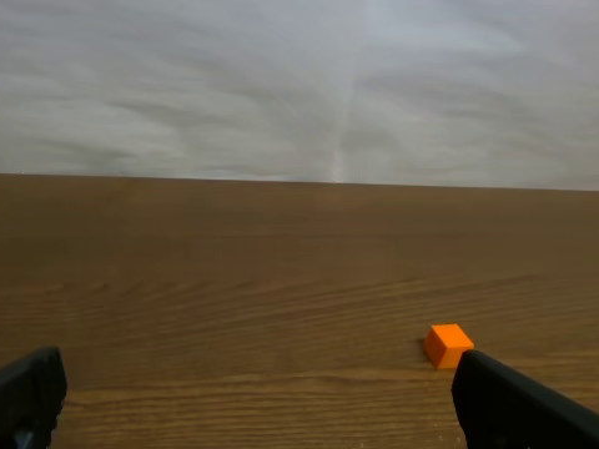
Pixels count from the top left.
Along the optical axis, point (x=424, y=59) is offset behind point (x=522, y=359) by 24.0 centimeters.
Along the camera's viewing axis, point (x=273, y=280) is 42.6 centimeters out.
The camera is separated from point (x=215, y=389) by 29.5 centimeters.
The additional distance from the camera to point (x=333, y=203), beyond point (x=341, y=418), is 32.3 centimeters.
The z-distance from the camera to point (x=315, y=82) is 60.0 centimeters.
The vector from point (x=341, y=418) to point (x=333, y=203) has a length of 36.6 centimeters.
